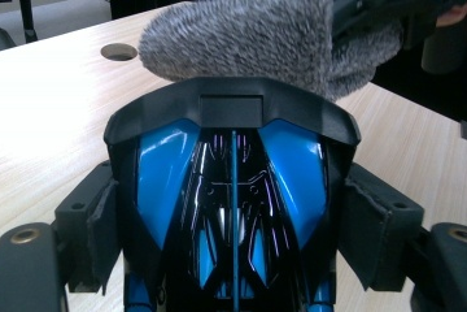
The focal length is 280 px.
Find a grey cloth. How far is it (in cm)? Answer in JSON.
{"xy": [251, 38], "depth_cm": 13.9}
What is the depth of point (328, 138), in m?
0.070
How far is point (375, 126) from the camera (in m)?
0.362
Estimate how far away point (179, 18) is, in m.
0.147
